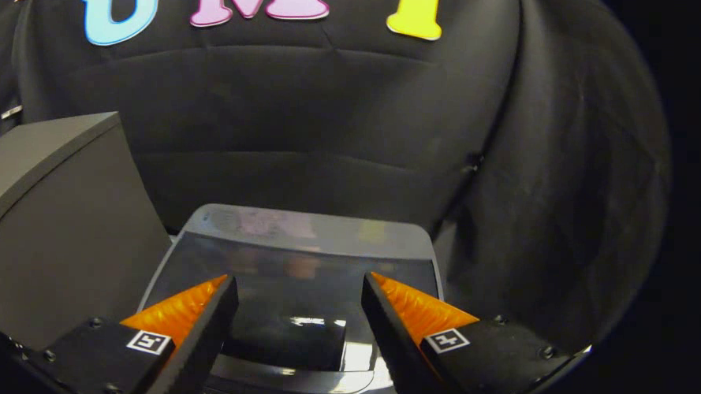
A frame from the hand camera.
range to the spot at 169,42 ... 371 millimeters.
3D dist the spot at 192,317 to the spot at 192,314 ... 3 millimeters.
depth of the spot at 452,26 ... 452 millimeters.
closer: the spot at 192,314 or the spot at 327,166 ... The spot at 192,314.
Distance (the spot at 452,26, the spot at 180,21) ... 633 millimeters.
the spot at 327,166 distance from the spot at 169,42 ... 544 millimeters.
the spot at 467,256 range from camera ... 773 millimeters.
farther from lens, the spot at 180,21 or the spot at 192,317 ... The spot at 180,21.
